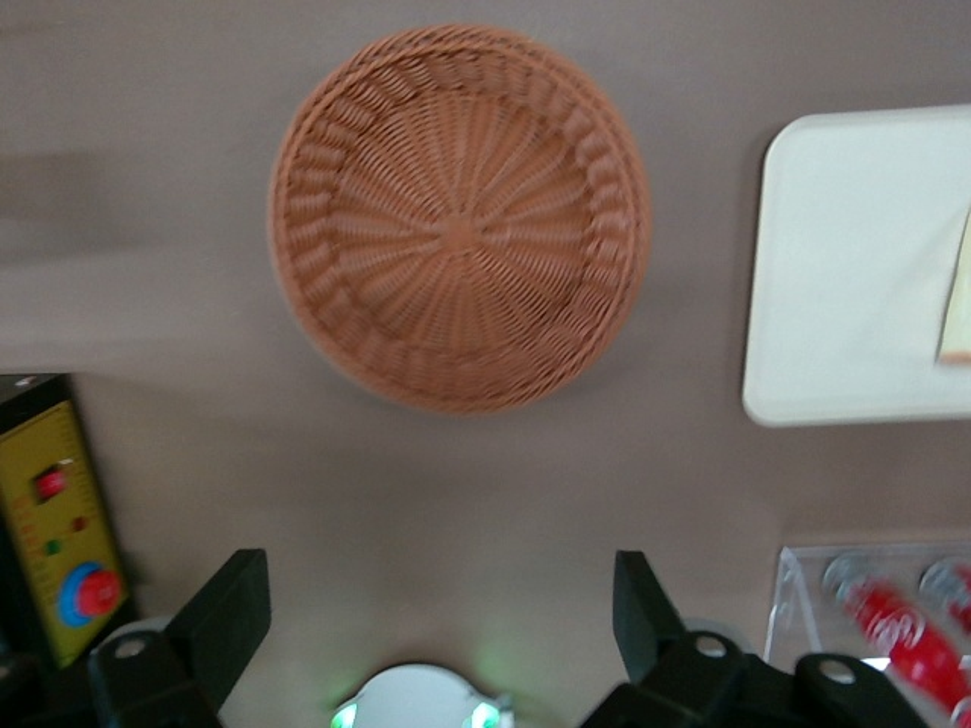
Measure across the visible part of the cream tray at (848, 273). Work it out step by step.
Real span ≈ 27.4 cm
Edges: (856, 112), (856, 422)
Apparent span = 422 - 112 = 310 px
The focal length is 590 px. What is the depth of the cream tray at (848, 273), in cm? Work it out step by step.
Distance from the camera = focal length × real span / apparent span = 590 × 27.4 / 310 = 52.1 cm
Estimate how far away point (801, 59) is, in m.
0.453
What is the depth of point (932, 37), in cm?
44.8
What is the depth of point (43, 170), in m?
0.492
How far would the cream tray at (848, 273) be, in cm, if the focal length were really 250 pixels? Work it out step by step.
Distance from the camera = focal length × real span / apparent span = 250 × 27.4 / 310 = 22.1 cm
